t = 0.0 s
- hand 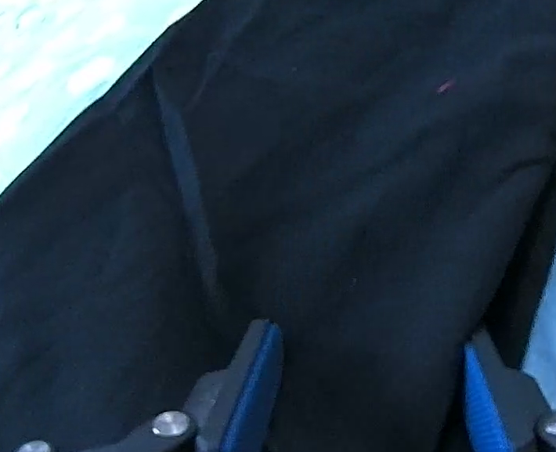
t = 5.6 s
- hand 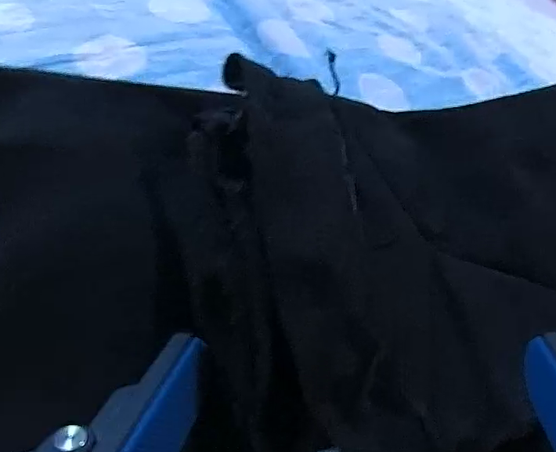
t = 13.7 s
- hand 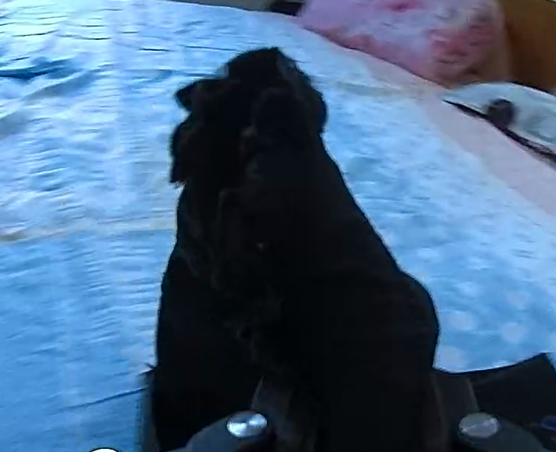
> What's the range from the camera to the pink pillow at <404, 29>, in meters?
Relative to the camera, the pink pillow at <404, 29> sits at a depth of 1.266 metres.
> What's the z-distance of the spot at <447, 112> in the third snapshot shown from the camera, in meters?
The depth at the spot at <447, 112> in the third snapshot shown is 1.009 metres.
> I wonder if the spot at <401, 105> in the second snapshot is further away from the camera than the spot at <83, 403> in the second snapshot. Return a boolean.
True
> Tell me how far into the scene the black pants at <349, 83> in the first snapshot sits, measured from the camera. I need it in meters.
The camera is separated from the black pants at <349, 83> in the first snapshot by 0.153 metres.
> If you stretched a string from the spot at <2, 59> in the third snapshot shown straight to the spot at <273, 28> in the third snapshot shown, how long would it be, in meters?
Measured in 3D, the distance from the spot at <2, 59> in the third snapshot shown to the spot at <273, 28> in the third snapshot shown is 0.827 metres.
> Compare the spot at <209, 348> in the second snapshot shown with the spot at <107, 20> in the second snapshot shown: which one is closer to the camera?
Depth-wise, of the spot at <209, 348> in the second snapshot shown and the spot at <107, 20> in the second snapshot shown, the nearer is the spot at <209, 348> in the second snapshot shown.
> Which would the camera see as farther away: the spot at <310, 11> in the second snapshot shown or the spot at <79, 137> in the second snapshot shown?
Measured from the camera, the farther of the spot at <310, 11> in the second snapshot shown and the spot at <79, 137> in the second snapshot shown is the spot at <310, 11> in the second snapshot shown.
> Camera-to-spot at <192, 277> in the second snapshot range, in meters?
Measured from the camera, the spot at <192, 277> in the second snapshot is 0.127 metres away.
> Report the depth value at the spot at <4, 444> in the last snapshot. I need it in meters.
Judging by eye, the spot at <4, 444> in the last snapshot is 0.253 metres from the camera.
